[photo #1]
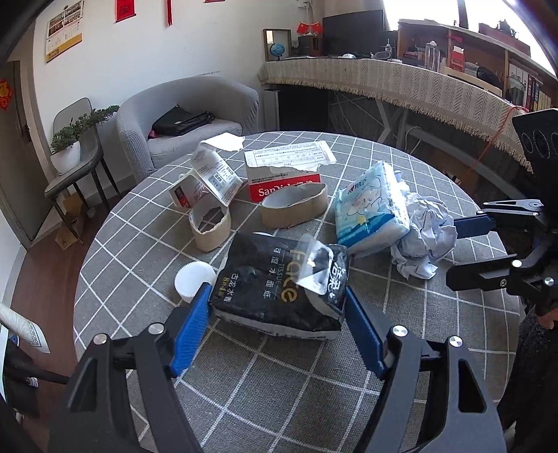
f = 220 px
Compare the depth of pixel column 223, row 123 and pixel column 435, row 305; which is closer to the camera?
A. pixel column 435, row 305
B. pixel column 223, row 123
A.
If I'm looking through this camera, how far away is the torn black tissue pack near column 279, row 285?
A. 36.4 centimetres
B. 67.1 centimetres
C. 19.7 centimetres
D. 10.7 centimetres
D.
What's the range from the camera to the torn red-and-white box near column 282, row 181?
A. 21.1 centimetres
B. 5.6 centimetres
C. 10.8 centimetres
A.
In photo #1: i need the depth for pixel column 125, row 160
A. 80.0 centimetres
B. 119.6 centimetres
B.
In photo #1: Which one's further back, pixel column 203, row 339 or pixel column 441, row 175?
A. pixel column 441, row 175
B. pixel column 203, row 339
A.
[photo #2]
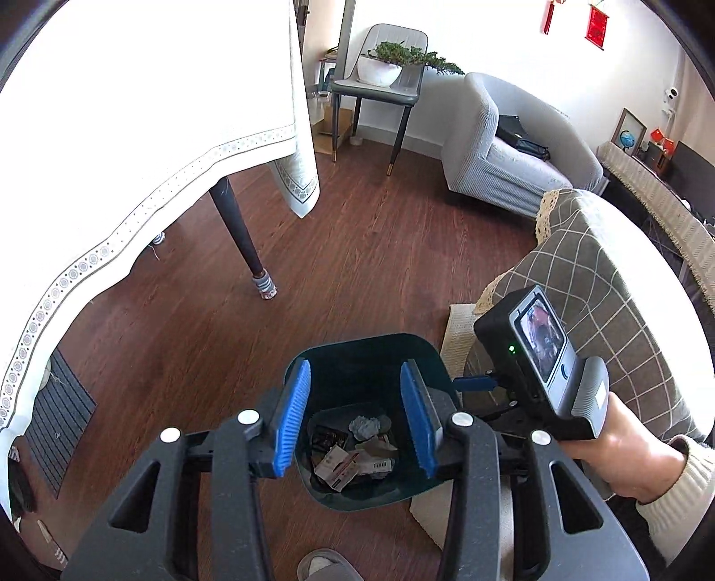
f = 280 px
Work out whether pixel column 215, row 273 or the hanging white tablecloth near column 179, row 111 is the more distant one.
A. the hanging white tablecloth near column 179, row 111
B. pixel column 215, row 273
B.
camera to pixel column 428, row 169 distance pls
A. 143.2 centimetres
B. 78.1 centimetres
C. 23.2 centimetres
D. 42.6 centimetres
A.
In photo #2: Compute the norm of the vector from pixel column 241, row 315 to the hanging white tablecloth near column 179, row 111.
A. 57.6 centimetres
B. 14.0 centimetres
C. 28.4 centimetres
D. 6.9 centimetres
A.
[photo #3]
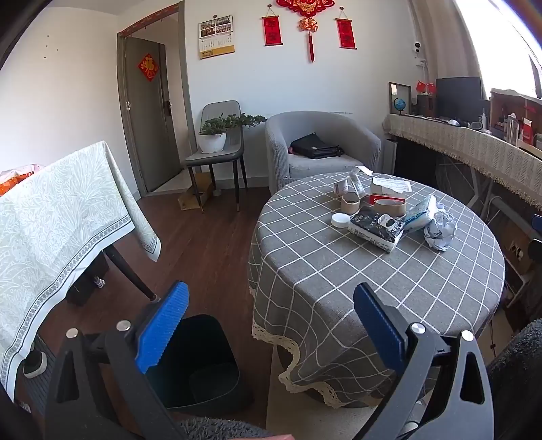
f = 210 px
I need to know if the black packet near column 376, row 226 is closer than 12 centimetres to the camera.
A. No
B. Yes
A.
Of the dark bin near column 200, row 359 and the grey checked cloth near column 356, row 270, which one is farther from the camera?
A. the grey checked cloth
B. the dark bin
B.
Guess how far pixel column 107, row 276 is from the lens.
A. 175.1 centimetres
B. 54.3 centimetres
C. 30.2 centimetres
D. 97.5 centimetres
D.
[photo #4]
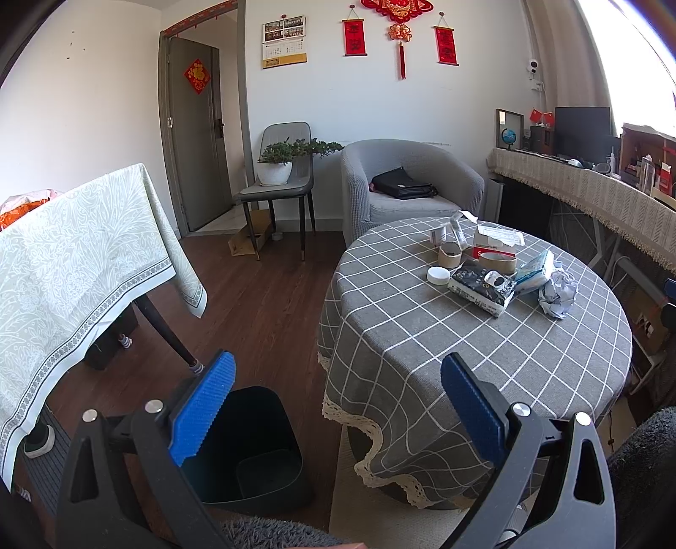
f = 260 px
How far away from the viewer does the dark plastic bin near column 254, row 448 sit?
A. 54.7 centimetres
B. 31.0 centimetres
A.
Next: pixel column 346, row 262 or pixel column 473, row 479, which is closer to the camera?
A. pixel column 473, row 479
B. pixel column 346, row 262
A.
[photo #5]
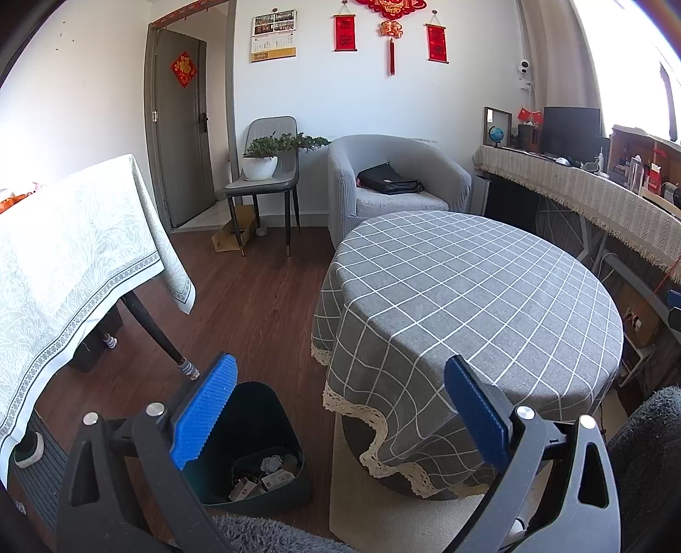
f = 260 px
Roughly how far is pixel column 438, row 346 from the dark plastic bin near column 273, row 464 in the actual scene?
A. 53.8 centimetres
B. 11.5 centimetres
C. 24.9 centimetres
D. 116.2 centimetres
A.
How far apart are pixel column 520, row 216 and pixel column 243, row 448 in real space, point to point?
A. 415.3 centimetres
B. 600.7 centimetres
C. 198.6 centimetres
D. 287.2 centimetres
C.
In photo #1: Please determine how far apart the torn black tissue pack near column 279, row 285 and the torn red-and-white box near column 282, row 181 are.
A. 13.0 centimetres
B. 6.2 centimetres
A.
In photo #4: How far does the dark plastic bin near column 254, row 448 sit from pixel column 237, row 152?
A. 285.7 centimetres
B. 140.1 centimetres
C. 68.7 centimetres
A.
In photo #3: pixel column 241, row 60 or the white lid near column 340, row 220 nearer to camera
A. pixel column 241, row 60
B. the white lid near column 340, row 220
B.
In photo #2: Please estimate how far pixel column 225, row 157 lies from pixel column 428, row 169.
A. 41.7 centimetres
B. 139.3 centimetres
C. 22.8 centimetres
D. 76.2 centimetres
B.
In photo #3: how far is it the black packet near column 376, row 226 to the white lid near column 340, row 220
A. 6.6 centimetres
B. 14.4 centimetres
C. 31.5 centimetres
A.
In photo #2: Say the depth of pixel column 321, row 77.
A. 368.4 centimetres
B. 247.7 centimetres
B.
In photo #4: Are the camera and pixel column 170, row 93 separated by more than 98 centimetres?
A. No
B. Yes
B.
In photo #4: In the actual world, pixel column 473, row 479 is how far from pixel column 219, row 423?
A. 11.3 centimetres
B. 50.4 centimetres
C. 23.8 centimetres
B.
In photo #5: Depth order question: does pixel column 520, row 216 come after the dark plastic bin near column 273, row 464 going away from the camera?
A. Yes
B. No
A.
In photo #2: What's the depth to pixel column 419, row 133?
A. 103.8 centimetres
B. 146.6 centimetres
B.
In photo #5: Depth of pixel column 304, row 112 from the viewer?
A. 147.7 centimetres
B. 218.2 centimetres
A.
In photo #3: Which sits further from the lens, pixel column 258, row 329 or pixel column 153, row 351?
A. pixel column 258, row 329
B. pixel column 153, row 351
A.
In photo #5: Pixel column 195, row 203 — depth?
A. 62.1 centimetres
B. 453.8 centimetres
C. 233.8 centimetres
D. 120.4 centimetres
C.
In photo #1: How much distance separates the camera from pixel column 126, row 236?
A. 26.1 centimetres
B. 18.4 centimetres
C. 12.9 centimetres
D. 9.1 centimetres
B.
